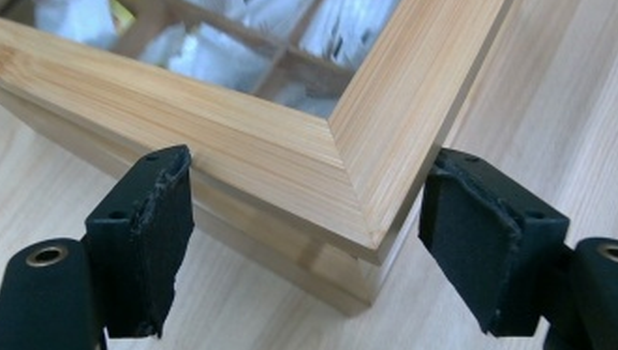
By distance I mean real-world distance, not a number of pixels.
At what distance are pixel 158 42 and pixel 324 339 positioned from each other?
165 millimetres

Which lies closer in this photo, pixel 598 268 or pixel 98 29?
pixel 598 268

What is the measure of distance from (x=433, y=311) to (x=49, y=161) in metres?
0.238

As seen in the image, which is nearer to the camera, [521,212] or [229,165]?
[521,212]

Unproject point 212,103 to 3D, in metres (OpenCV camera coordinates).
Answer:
(-0.029, -0.021, 0.121)

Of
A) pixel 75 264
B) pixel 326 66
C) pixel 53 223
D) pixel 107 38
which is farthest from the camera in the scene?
pixel 53 223

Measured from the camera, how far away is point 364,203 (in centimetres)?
9.4

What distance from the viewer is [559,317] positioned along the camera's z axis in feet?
0.241

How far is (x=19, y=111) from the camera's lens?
0.702 feet

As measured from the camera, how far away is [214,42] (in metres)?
0.180

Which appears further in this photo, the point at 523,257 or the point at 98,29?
the point at 98,29

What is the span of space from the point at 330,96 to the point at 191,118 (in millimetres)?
82

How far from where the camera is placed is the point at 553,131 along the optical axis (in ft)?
0.798

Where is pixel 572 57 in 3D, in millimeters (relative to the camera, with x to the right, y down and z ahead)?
(162, -73, 263)

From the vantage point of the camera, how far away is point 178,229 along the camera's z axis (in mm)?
92

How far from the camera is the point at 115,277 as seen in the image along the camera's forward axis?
0.240 ft

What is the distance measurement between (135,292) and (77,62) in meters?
0.114

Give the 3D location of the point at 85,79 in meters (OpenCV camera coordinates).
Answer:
(-0.081, -0.035, 0.143)

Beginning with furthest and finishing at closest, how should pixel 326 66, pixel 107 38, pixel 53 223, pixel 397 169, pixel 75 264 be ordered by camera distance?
1. pixel 53 223
2. pixel 107 38
3. pixel 326 66
4. pixel 397 169
5. pixel 75 264

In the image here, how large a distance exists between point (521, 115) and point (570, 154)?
1.33 inches

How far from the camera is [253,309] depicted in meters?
0.206

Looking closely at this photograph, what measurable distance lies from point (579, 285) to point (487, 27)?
71 mm

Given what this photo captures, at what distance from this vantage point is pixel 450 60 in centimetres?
10.7
